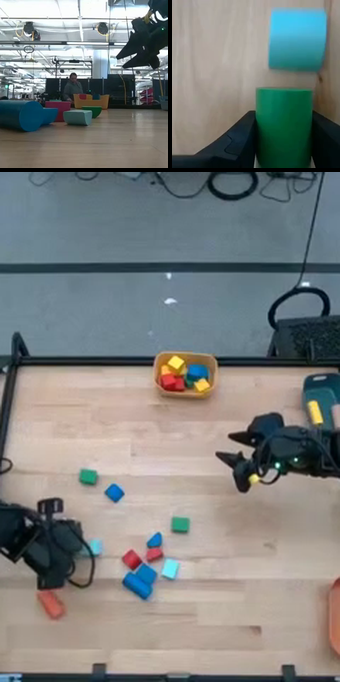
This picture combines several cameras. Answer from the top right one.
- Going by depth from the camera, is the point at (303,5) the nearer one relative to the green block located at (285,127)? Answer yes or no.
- no
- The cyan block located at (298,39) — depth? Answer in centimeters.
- 9.1 centimeters
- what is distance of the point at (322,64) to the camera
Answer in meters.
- 0.106 meters
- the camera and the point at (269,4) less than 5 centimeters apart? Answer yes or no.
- no
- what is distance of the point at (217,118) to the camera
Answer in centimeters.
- 11.5 centimeters
